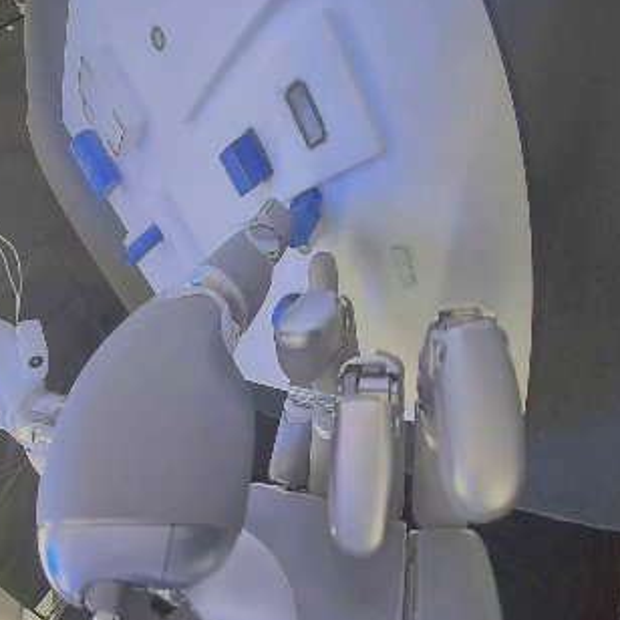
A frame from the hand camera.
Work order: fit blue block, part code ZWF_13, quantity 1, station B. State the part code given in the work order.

The part code is ZWF_13.

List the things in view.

A grey robotic hand, blue pieces, and a white board with openings are in view.

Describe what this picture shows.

A grey robotic hand reaches over a white surface with several blue pieces and some cut-out openings on it.

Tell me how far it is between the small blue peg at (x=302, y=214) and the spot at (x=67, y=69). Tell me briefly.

roughly 0.305 m

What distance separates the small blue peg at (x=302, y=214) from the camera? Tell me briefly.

Roughly 0.128 m from the viewpoint.

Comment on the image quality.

Slightly blurry, with a bluish tint.

